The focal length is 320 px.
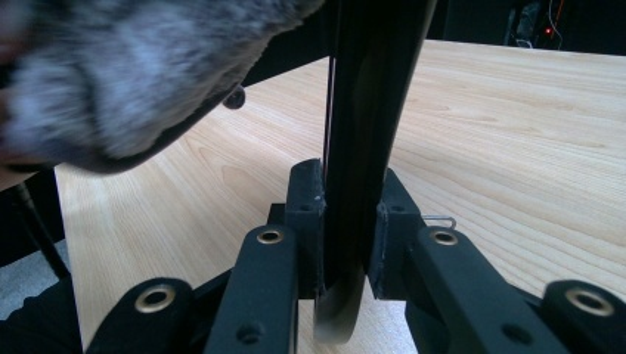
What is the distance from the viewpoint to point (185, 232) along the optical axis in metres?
0.24

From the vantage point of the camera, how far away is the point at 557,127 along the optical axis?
0.28 metres

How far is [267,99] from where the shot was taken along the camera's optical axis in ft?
1.45

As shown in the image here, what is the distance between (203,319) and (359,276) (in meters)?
0.05

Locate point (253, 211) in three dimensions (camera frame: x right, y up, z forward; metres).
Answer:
(-0.045, -0.026, 0.248)

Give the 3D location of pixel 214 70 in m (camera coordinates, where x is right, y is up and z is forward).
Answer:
(-0.027, 0.030, 0.088)

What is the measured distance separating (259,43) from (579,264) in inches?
7.78

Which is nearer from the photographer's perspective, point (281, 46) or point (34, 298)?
point (34, 298)

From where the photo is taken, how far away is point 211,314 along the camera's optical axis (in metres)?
0.07

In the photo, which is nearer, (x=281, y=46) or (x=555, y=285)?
(x=555, y=285)

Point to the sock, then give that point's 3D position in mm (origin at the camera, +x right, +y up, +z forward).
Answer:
[126, 81], at (-52, 27, 89)

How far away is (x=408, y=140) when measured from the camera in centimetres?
30.0

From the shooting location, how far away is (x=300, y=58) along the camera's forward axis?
1.31 metres

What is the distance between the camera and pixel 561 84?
34.8 cm

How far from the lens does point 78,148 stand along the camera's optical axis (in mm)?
95

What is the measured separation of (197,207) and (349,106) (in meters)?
0.22

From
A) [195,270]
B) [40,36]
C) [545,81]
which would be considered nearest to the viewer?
[40,36]
